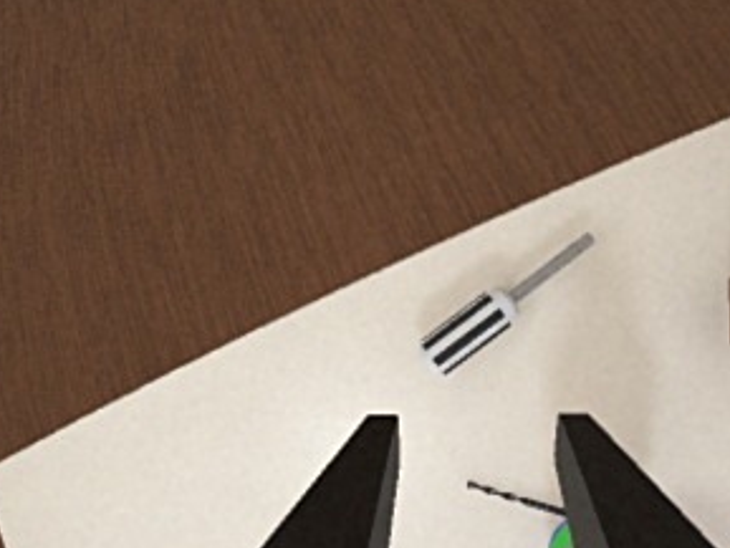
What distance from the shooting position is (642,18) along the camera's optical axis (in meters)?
1.182

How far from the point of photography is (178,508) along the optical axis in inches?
16.07

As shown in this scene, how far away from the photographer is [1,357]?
4.886 ft

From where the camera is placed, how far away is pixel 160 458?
0.419m

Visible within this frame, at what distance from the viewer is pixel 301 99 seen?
136.0cm

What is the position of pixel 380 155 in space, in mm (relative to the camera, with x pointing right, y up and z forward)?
(31, 270, 1277)

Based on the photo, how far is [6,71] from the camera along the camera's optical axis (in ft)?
5.704

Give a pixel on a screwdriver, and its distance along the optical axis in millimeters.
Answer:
(488, 316), 348 millimeters

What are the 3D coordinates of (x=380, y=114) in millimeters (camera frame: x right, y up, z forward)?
(30, 371, 1298)

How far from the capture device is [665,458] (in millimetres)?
326

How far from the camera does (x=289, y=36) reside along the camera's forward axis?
1412 millimetres
